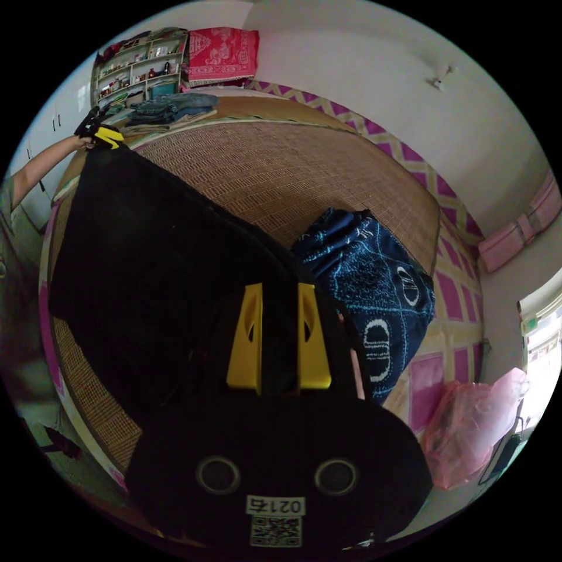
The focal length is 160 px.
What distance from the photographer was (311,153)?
1.580 feet

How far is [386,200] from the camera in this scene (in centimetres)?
49.4

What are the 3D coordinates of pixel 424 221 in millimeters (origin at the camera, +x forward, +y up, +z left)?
(553, 285, -643)

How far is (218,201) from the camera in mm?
281

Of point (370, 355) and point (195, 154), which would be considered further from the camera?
point (195, 154)

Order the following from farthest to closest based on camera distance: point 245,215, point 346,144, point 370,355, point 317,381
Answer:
point 346,144, point 245,215, point 370,355, point 317,381

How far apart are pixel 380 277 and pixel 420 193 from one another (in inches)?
41.96

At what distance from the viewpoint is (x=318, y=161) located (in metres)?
0.47

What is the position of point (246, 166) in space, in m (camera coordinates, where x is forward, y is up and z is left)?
(0.351, 0.298, 0.093)

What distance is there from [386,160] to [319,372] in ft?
4.32

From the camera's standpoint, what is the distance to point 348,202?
40.0 centimetres

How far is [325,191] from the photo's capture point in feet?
1.28

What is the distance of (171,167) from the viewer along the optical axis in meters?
0.29

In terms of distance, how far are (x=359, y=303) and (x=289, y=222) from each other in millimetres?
197

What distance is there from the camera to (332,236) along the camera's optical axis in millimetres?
229

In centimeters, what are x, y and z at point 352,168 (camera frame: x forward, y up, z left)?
(52.3, 45.3, -27.4)

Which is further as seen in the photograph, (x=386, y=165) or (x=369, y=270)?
(x=386, y=165)

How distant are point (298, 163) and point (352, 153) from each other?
0.46 metres

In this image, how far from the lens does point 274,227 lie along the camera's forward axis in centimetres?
29.0

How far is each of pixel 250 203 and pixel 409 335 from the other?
0.36m

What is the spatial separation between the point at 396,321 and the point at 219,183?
1.367ft

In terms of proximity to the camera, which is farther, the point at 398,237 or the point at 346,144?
the point at 346,144

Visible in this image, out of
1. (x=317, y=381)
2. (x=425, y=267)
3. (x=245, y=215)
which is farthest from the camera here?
(x=425, y=267)
